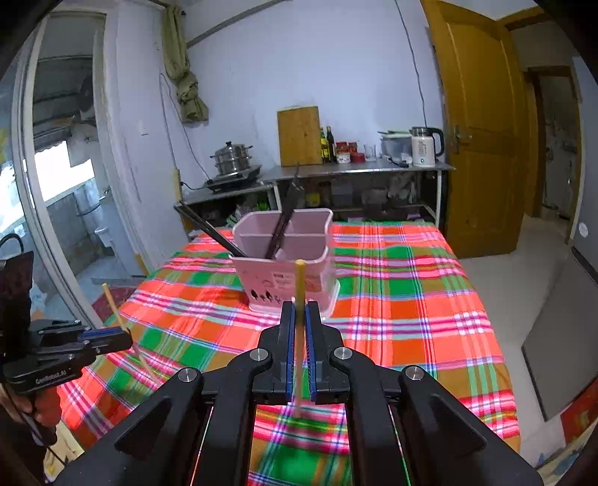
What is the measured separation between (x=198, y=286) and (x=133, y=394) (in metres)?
0.28

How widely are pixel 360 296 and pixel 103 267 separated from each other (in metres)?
3.43

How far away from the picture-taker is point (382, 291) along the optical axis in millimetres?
367

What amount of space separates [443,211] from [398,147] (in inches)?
21.22

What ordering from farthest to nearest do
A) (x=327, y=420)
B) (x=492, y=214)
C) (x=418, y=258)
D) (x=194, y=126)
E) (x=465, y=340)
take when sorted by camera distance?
(x=194, y=126) > (x=492, y=214) > (x=418, y=258) > (x=465, y=340) > (x=327, y=420)

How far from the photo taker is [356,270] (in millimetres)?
422

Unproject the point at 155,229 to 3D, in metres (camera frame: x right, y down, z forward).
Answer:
(-0.942, -0.140, 1.314)

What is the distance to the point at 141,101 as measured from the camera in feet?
3.29

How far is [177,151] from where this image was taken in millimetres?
1420

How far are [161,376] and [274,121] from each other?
173.4cm

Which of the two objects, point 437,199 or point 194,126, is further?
point 194,126

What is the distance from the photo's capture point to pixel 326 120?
4.870ft

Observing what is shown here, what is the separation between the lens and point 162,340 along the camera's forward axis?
335 mm

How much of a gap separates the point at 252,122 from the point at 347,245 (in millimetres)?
1507

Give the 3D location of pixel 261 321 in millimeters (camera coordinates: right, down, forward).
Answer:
(-59, 114, 357)

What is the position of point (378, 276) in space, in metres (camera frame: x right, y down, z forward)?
(0.149, 0.046, 0.404)

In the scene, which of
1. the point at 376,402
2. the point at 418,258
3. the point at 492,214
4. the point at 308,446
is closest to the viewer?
the point at 376,402

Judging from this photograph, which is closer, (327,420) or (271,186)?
(327,420)

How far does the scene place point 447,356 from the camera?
22.3 centimetres

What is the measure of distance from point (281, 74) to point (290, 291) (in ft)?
5.62

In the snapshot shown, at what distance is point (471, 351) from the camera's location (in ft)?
0.70

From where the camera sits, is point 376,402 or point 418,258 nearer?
point 376,402

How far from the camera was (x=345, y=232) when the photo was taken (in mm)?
595
